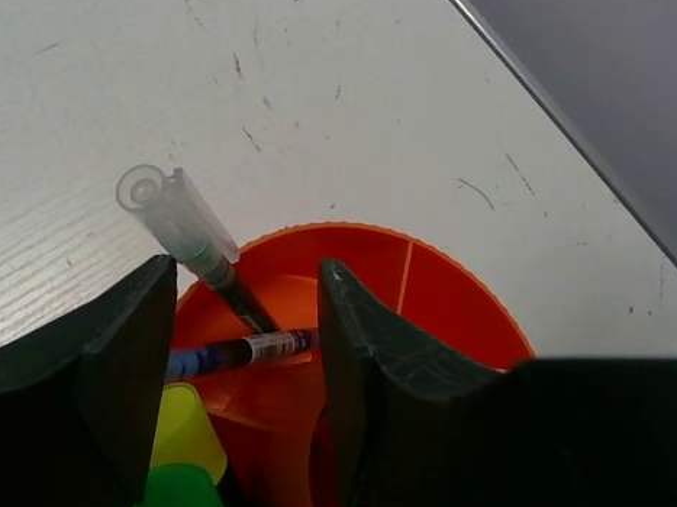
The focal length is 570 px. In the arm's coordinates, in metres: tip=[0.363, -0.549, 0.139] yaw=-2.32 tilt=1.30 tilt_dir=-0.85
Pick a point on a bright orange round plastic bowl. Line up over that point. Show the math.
Bright orange round plastic bowl: at (412, 271)
Spot straight below the gripper: (220, 289)
Offset right in the image: about 0.073 m
Offset up in the image: about 0.014 m
Image right, in the arm's axes = (cos(yaw), sin(yaw)) = (cos(-2.32), sin(-2.32)) = (-0.681, -0.732)
Image up, in the arm's axes = (-sin(yaw), cos(yaw)) = (0.732, -0.681)
Move = offset right * image right + offset up * image up = 0.073 * (-0.681, -0.732) + 0.014 * (0.732, -0.681) = (-0.039, -0.063) m
Target = tip + move = (0.363, -0.549) + (-0.039, -0.063) = (0.324, -0.612) m
Distance to move = sqrt((-0.039)^2 + (-0.063)^2) = 0.074 m
Lined up before the move (within 0.02 m)? 0.074 >= 0.02, so no
